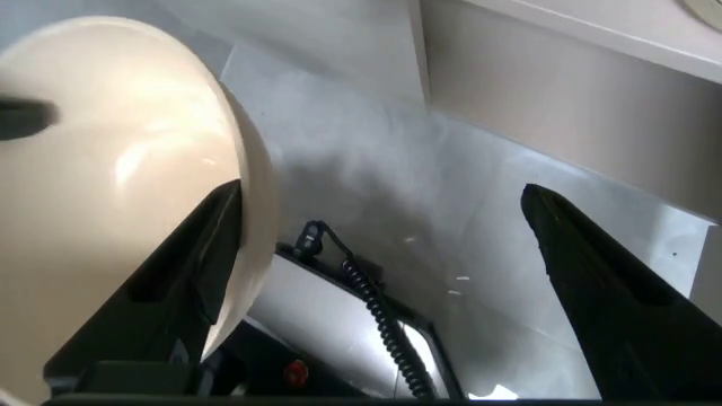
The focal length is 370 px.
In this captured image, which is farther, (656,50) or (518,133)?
(518,133)

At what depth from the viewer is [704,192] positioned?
46.2 cm

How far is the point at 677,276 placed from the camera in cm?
55.8

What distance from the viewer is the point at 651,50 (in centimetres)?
22.4

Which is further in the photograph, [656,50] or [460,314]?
[460,314]

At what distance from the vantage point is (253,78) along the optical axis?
719 millimetres

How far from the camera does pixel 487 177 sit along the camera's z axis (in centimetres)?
61.9

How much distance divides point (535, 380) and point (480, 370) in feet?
0.286

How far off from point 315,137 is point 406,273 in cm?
29.9

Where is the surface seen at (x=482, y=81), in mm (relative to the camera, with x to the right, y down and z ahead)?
(174, -172, 524)

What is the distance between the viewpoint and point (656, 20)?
22.1 cm

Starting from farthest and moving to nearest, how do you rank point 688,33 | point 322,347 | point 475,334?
point 475,334
point 322,347
point 688,33

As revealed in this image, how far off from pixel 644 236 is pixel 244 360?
24.12 inches

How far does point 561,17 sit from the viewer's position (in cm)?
23.2

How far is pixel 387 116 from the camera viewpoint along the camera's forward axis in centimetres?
65.8

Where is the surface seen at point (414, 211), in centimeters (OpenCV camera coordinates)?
(9.6, 1.5, 64.6)

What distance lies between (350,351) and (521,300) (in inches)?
12.95

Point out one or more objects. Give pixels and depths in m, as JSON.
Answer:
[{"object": "floor", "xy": [372, 158], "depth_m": 0.663}]
